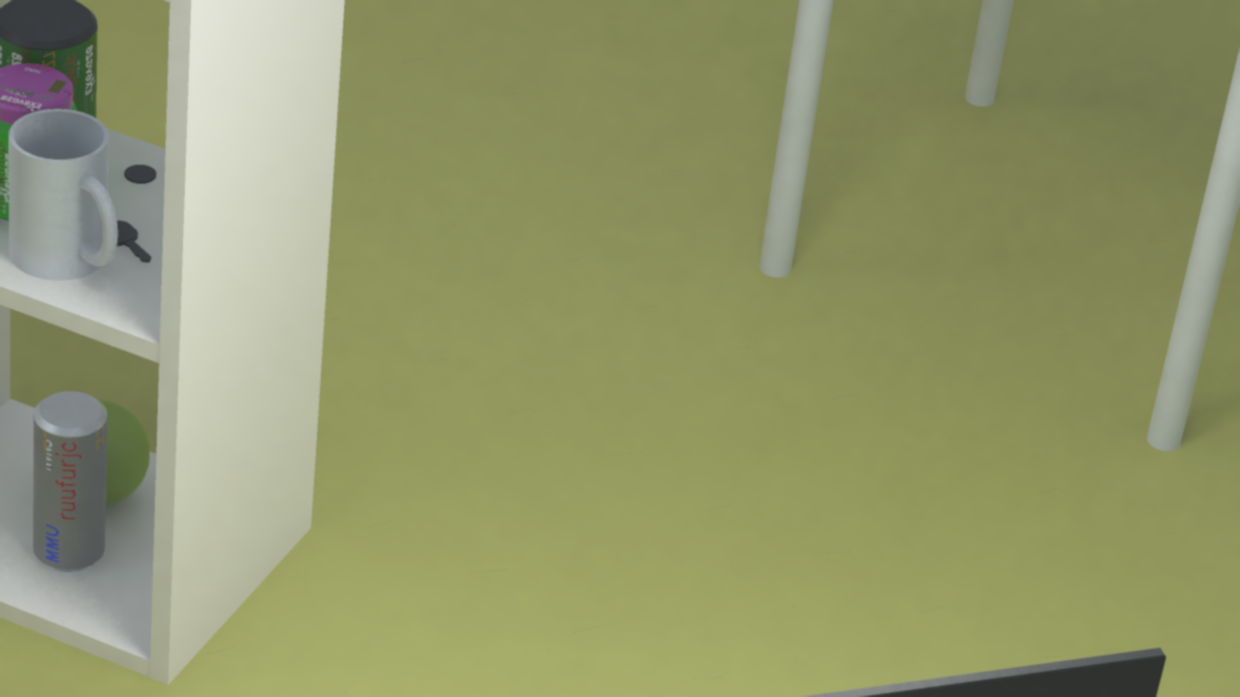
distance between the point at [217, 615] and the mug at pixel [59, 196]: 0.37 m.
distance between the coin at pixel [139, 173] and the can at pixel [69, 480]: 0.23 m.
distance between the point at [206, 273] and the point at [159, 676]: 0.34 m.
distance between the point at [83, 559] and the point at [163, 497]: 0.18 m.
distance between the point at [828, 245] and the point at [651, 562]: 0.49 m.
